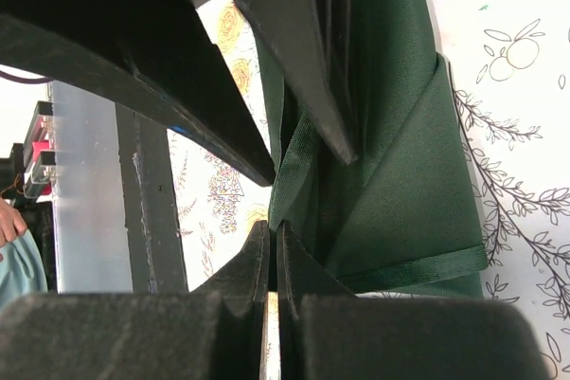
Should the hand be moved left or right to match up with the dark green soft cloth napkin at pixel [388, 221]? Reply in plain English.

Compared with the jaws, the dark green soft cloth napkin at pixel [388, 221] is off to the right.

